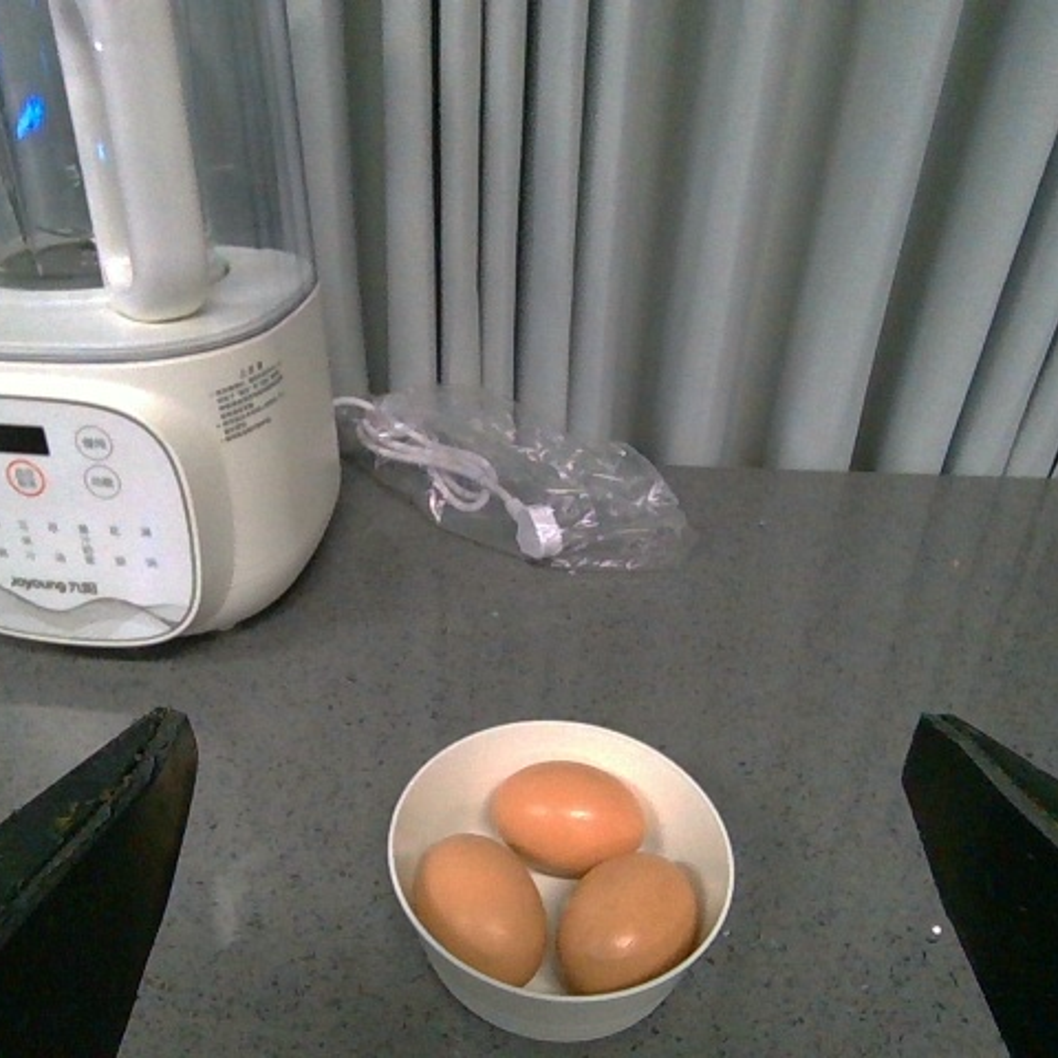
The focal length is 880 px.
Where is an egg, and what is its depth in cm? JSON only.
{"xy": [627, 931], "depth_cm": 27.8}
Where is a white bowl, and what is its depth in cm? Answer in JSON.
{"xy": [446, 799], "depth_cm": 33.5}
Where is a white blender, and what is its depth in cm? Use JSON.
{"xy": [106, 428], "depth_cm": 37.5}
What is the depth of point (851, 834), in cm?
36.4
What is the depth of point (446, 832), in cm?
33.2
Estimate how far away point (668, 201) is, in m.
0.597
